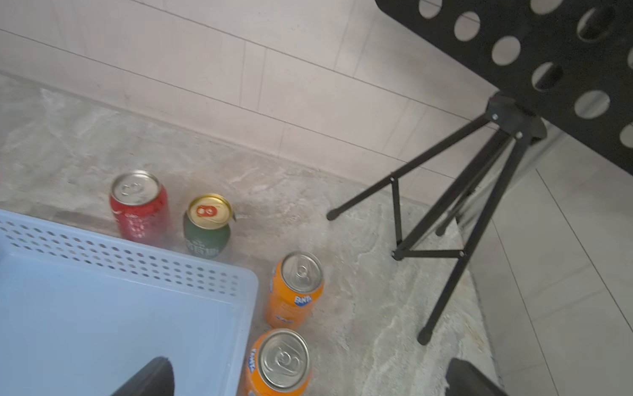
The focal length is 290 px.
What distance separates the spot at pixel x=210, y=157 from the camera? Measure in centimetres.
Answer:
57.9 centimetres.
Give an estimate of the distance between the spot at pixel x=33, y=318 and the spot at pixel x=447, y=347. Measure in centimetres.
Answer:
Around 57.6 centimetres, point to point.
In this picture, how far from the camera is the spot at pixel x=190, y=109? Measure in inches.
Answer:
It's about 22.3 inches away.
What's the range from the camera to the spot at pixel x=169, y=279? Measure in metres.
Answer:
Roughly 0.374 metres from the viewpoint.
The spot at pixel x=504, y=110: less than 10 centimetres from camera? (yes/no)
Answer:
no
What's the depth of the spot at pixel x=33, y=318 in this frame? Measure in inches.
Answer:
Close to 13.0 inches.
